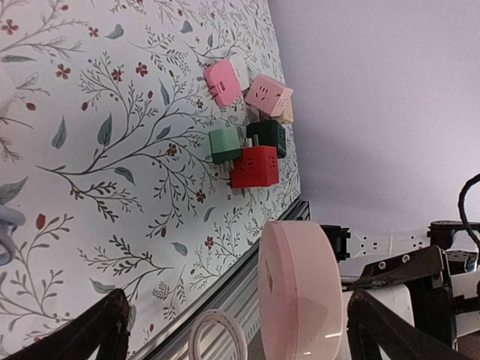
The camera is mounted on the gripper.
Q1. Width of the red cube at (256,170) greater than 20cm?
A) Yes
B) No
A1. B)

